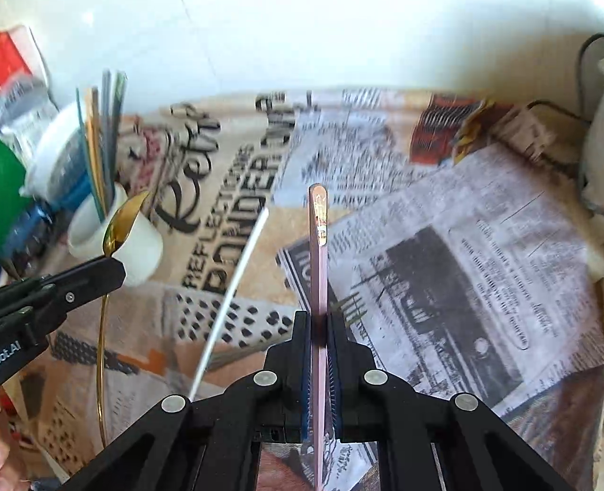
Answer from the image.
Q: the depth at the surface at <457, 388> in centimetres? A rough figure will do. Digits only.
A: 18
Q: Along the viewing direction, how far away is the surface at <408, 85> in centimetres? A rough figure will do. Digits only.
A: 31
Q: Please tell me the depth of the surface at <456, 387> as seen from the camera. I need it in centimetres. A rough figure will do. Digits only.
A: 18
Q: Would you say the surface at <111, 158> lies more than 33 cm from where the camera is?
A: No
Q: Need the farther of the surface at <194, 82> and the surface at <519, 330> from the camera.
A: surface at <194, 82>
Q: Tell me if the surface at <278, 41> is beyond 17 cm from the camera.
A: Yes
